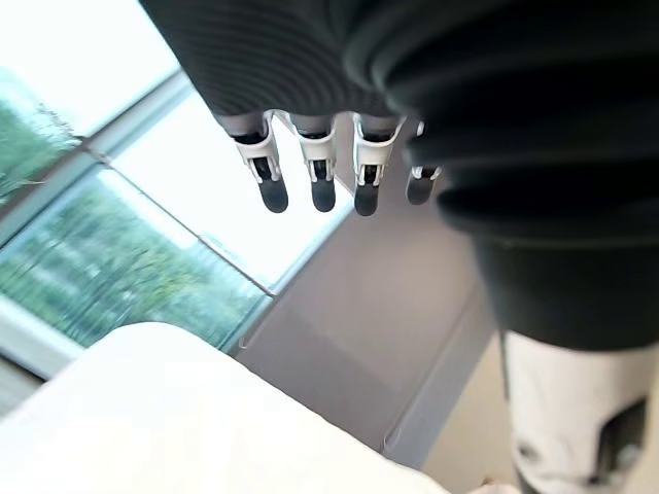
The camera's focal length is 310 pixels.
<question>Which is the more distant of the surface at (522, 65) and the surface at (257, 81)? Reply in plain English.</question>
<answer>The more distant is the surface at (257, 81).</answer>
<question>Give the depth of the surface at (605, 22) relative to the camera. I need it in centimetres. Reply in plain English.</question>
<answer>It's roughly 4.2 cm from the lens.</answer>
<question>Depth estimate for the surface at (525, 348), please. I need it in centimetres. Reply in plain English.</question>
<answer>It's 7.8 cm away.</answer>
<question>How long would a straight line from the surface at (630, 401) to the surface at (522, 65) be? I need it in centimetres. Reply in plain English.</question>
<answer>Looks like 8.5 cm.</answer>
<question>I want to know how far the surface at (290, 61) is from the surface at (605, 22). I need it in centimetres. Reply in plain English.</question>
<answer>Straight line: 5.9 cm.</answer>
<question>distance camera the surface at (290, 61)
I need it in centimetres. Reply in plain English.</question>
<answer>Estimated at 7.4 cm.</answer>
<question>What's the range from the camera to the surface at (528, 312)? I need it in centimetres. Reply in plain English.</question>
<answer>Depth: 7.1 cm.</answer>
